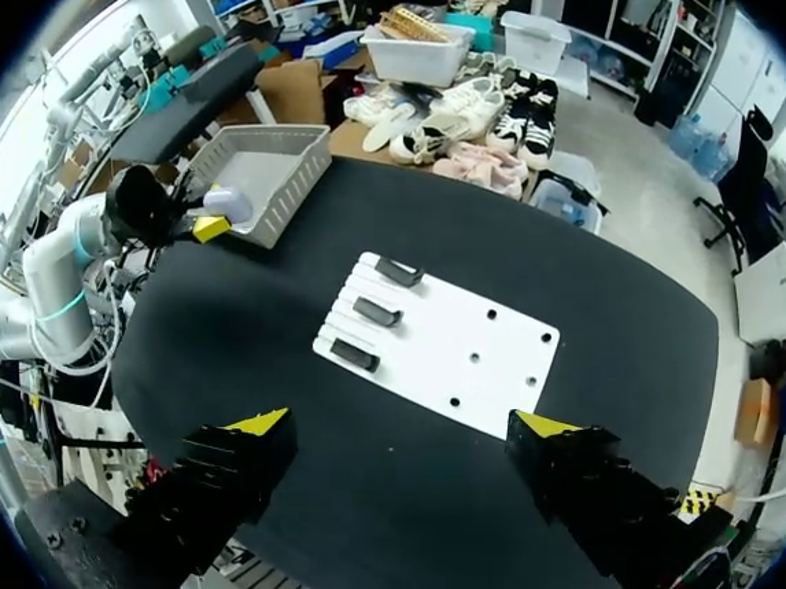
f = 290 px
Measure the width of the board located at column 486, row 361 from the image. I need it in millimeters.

161 millimeters

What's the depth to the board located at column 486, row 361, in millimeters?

347 millimeters

